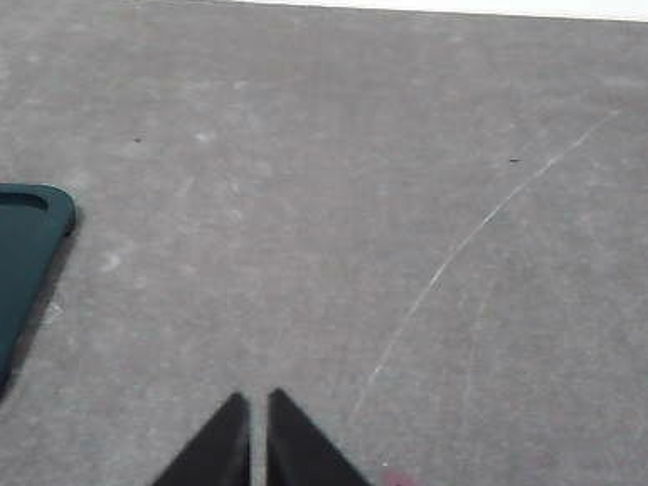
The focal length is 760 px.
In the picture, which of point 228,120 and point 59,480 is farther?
point 228,120

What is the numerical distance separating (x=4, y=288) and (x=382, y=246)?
176mm

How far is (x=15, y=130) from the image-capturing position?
443mm

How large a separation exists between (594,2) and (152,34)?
0.389 metres

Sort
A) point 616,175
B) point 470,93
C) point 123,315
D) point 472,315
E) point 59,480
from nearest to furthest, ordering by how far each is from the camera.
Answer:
point 59,480 → point 123,315 → point 472,315 → point 616,175 → point 470,93

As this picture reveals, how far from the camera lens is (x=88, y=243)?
353 mm

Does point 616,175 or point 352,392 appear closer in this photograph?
point 352,392

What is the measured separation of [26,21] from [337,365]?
1.474ft

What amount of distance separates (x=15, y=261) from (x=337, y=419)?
0.162 m

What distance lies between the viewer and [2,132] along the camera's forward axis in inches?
17.29

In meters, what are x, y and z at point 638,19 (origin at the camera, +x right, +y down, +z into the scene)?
(0.278, -0.199, 0.704)

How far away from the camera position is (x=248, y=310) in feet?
1.060

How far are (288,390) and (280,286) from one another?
0.065 metres

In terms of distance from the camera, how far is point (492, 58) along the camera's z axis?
607 millimetres

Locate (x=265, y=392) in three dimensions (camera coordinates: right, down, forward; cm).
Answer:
(-2.2, 5.6, 28.4)

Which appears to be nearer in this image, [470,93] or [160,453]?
[160,453]

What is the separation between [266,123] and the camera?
0.479m

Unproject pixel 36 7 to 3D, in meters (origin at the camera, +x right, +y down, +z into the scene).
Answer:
(-0.245, -0.201, 0.627)

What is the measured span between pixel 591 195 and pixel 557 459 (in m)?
0.201

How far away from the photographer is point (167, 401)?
27.6 centimetres

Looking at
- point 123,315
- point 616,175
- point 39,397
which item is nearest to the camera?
point 39,397

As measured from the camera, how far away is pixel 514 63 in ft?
1.968

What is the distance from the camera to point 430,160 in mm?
454
